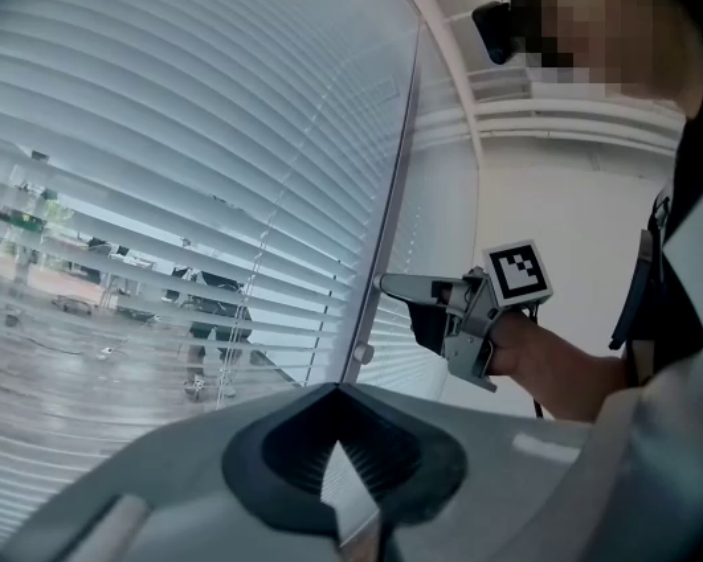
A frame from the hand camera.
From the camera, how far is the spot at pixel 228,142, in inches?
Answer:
Roughly 5.7 inches.
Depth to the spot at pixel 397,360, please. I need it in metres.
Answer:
Roughly 0.504 metres.
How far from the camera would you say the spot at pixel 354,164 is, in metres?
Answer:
0.275 metres.
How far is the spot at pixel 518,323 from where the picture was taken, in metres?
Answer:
0.172 metres or so.
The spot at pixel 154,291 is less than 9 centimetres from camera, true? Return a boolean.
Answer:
false
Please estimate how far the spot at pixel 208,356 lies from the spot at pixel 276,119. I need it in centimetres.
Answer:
I get 25.8 centimetres.
